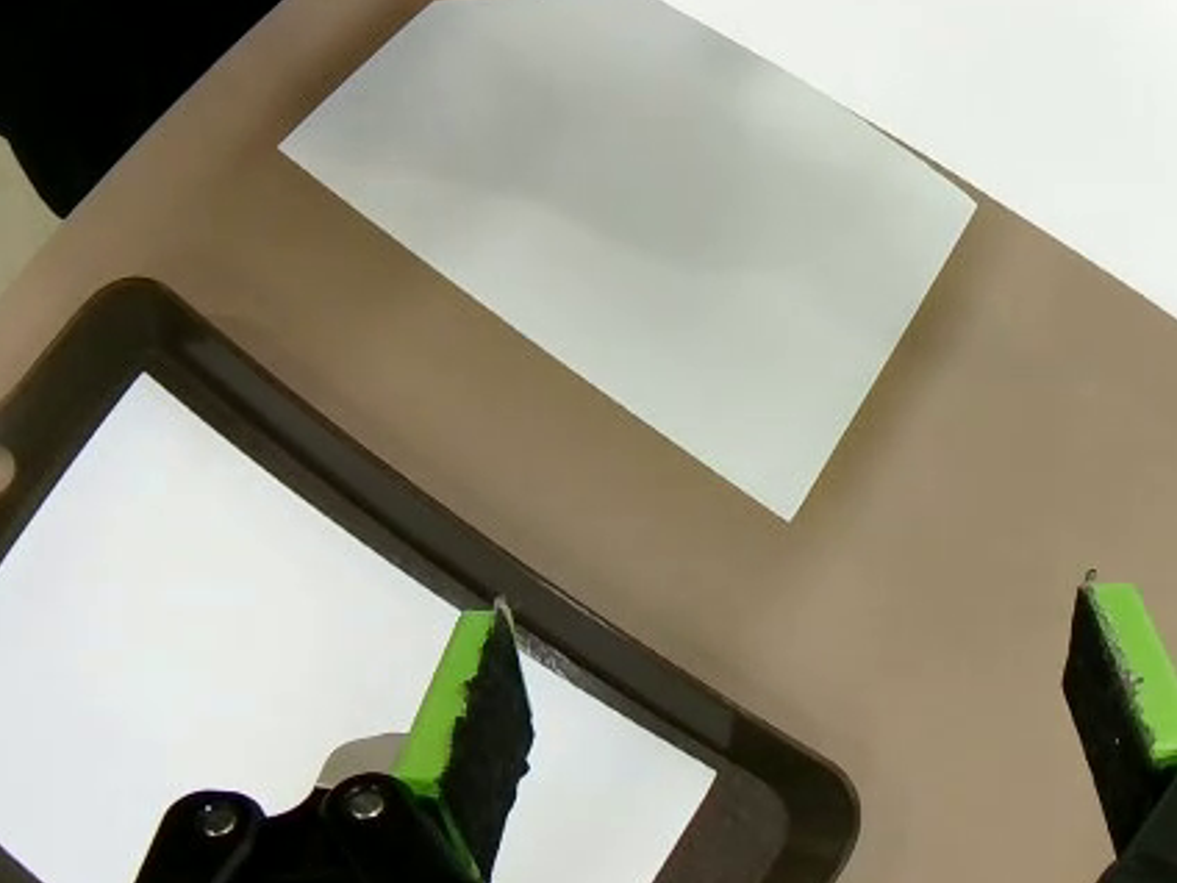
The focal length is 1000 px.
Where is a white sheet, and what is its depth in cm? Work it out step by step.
Position in the image: (698, 231)
Edges: (408, 27), (885, 363)
Size in pixels = sqrt((885 - 408)^2 + (363 - 27)^2) = 583 px
Actual size ≈ 29.6 cm
Distance from the camera = focal length * actual size / size in pixels = 1000 * 29.6 / 583 = 50.8 cm
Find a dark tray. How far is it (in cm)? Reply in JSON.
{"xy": [759, 856], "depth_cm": 37.9}
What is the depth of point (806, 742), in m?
0.409
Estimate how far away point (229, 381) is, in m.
0.381
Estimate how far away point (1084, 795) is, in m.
0.432
